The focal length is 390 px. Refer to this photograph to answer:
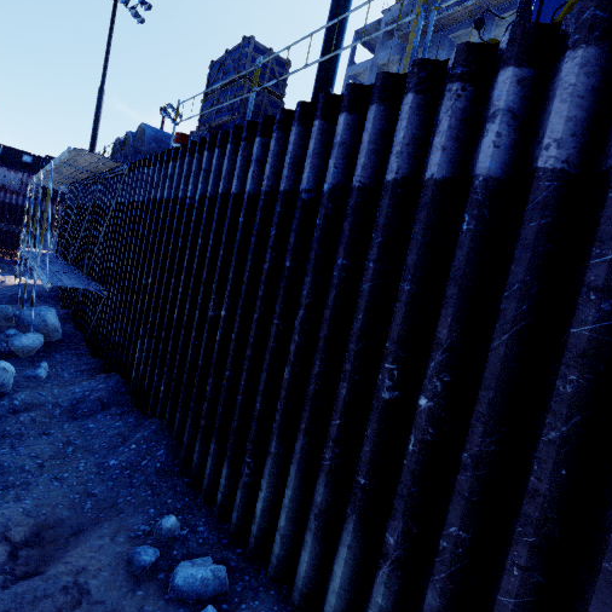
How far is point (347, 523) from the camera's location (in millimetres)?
3904

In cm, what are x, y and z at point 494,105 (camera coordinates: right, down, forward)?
(158, -168, 324)

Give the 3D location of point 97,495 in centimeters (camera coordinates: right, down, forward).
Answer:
(-341, 310, 635)

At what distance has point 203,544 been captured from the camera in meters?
5.35

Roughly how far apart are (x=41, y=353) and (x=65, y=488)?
8.29 m

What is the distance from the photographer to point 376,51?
38790 mm

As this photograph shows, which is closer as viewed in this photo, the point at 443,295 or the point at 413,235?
the point at 443,295

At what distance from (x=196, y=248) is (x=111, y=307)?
6.01 m

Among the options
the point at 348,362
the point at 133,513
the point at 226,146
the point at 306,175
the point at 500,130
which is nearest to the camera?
the point at 500,130

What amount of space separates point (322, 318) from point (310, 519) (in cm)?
231

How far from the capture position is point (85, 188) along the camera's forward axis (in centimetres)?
1822

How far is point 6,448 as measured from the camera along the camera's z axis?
744 cm

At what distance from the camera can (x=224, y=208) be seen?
279 inches

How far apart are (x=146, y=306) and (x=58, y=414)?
123 inches

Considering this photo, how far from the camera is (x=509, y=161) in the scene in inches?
126

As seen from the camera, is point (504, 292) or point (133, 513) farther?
point (133, 513)

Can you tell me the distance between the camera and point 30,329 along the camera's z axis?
538 inches

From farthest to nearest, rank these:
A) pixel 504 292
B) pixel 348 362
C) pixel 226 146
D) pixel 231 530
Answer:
pixel 226 146 > pixel 231 530 > pixel 348 362 > pixel 504 292

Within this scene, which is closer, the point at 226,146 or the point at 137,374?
the point at 226,146

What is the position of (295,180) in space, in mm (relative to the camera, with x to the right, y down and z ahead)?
(-137, -1766, 5510)

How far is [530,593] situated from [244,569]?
3.54 metres

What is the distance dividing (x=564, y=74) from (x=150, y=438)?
7956 mm

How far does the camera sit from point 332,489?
13.8 ft
